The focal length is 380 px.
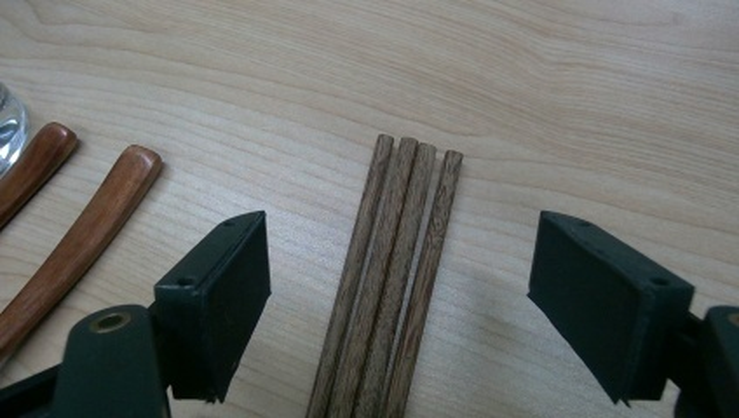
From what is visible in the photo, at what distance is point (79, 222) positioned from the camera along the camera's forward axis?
5.38 inches

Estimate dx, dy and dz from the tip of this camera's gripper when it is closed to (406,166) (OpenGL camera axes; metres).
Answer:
(0.005, 0.022, -0.026)

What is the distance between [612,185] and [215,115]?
0.160 m

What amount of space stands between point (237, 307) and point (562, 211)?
0.115 metres

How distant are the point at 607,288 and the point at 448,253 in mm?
64

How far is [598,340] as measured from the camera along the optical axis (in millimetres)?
73

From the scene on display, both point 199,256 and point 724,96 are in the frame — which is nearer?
point 199,256

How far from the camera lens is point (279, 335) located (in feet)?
0.405

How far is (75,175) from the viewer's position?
0.152 m

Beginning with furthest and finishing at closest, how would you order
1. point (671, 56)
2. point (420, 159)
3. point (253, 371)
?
point (671, 56) > point (420, 159) > point (253, 371)

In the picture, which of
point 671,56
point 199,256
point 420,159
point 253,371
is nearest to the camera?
point 199,256

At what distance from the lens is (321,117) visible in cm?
15.7

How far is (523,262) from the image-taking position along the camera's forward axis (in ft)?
0.424

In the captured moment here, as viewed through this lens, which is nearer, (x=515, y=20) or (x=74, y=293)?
(x=74, y=293)

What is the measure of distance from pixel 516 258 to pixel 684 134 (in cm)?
8.7

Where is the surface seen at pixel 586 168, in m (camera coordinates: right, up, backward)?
(0.082, 0.015, -0.142)

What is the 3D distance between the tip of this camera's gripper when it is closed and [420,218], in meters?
0.022

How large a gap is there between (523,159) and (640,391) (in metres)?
0.094

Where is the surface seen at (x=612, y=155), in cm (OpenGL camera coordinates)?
(9.4, 2.0, -14.4)

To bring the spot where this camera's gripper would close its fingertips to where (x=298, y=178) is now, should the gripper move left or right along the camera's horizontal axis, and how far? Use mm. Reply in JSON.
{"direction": "left", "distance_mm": 36}

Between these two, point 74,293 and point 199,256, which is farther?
point 74,293

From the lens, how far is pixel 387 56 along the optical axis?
169mm

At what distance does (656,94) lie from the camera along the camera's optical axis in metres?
0.154

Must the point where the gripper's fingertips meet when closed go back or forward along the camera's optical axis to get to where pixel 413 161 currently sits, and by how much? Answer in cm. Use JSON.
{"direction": "forward", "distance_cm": 2.9}

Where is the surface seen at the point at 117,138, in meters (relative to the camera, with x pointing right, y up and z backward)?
(-0.105, 0.030, -0.158)

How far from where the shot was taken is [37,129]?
0.162 meters

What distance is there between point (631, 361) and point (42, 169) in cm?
19.7
